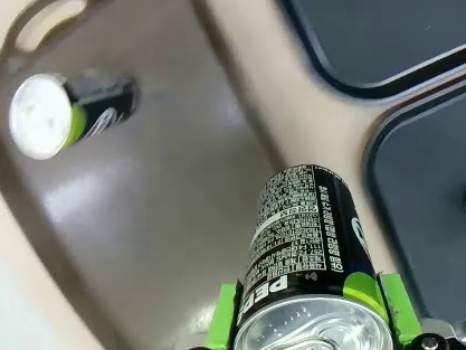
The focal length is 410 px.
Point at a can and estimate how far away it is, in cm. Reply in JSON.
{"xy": [313, 336], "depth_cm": 11.1}
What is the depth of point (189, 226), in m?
0.377
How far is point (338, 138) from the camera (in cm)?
34.9
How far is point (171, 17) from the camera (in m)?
0.316
